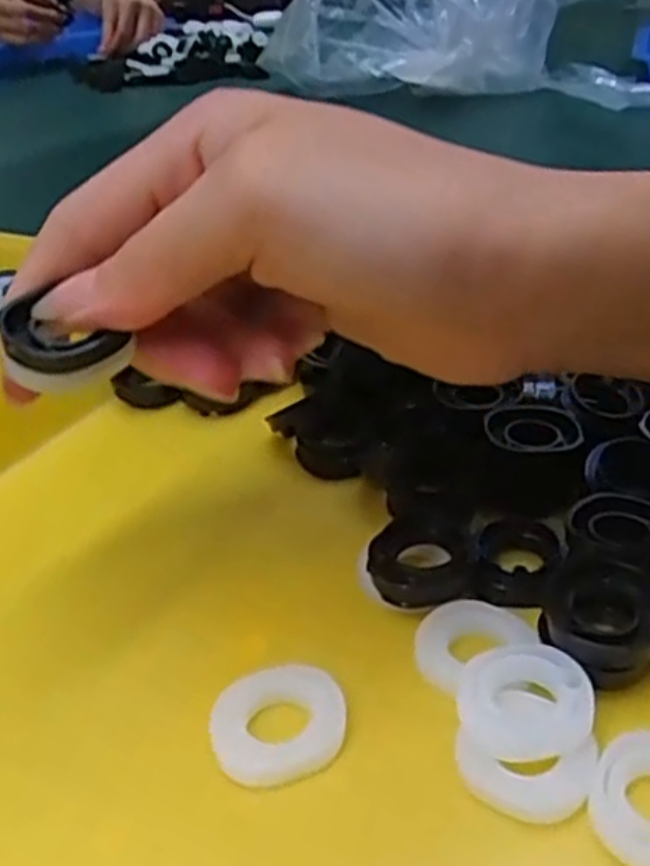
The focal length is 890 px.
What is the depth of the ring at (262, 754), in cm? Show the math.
Edge pixels: (208, 725), (347, 725)
Physical span ≈ 2.7 cm
Span in the image = 347 - 208 = 139 px
Depth = focal length * physical span / span in the image = 890 * 2.7 / 139 = 17.3 cm
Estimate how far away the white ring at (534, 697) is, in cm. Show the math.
Edge pixels: (456, 704), (594, 704)
Physical span ≈ 2.7 cm
Span in the image = 594 - 456 = 138 px
Depth = focal length * physical span / span in the image = 890 * 2.7 / 138 = 17.4 cm
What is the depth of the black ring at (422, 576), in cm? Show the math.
Edge pixels: (365, 562), (474, 562)
Physical span ≈ 2.6 cm
Span in the image = 474 - 365 = 109 px
Depth = focal length * physical span / span in the image = 890 * 2.6 / 109 = 21.2 cm
